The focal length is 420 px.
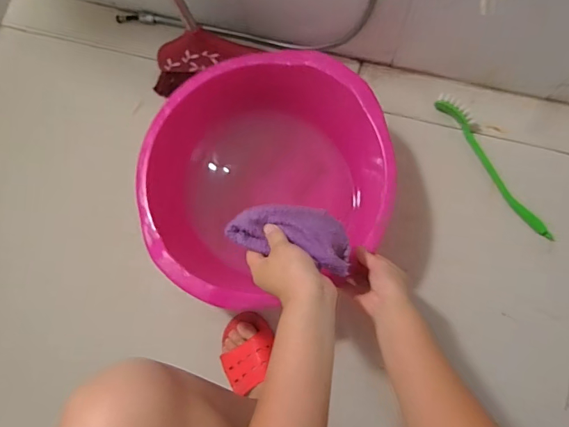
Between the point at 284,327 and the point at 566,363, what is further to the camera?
the point at 566,363

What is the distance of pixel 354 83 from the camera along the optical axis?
0.65 m

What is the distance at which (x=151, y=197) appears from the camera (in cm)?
67.3

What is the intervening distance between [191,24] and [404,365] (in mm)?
646

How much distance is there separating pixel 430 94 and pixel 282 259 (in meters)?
0.61

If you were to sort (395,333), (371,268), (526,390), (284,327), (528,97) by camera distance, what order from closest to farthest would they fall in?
(284,327)
(395,333)
(371,268)
(526,390)
(528,97)

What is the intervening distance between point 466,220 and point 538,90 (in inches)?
11.17

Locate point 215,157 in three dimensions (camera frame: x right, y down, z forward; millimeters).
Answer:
(-127, -102, 786)

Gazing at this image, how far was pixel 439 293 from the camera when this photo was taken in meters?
0.83

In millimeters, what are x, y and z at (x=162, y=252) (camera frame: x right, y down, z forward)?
(-185, 60, 639)

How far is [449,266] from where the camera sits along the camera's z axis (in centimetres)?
82.6

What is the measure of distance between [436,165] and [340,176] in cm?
21.1

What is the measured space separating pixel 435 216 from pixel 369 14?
0.40 meters

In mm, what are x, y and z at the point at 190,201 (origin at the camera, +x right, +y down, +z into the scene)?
(-167, -20, 758)

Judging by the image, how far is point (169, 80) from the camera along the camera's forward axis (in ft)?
2.87

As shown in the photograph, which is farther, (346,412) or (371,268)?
(346,412)

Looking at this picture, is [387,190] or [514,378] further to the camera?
[514,378]

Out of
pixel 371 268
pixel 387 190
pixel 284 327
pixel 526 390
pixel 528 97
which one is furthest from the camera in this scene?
pixel 528 97

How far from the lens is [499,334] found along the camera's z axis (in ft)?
2.54

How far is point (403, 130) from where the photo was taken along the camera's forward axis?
0.87m

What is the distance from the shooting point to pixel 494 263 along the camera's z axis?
797 millimetres

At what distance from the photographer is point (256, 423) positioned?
0.36m

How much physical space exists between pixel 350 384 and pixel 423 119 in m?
0.55
